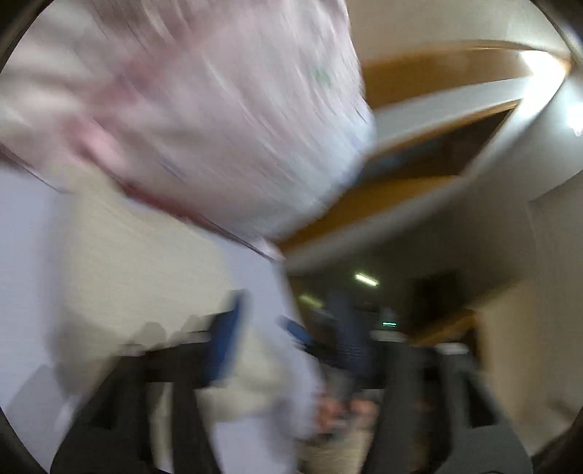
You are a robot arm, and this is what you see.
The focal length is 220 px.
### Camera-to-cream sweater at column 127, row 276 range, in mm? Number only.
178

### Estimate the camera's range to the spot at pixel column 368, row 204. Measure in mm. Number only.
1655

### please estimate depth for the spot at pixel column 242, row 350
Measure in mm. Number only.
315

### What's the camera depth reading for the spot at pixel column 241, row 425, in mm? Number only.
216

